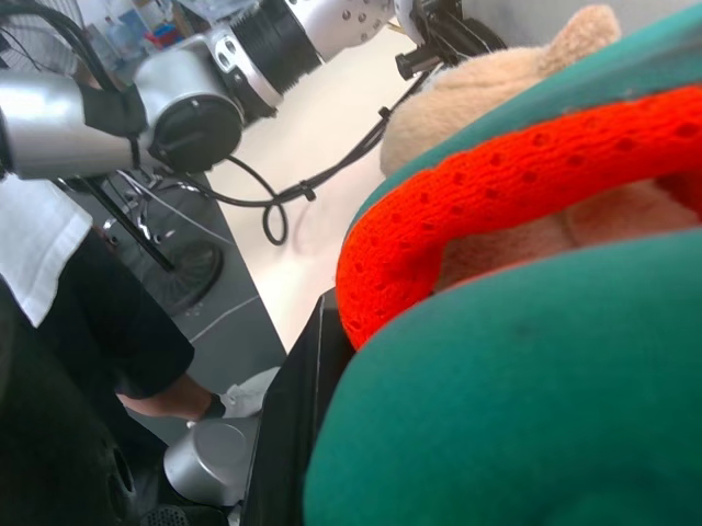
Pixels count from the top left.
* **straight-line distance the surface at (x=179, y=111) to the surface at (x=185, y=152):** 2.8 cm
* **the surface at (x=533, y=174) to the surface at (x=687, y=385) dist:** 2.8 cm
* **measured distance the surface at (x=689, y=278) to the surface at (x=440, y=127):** 4.7 cm
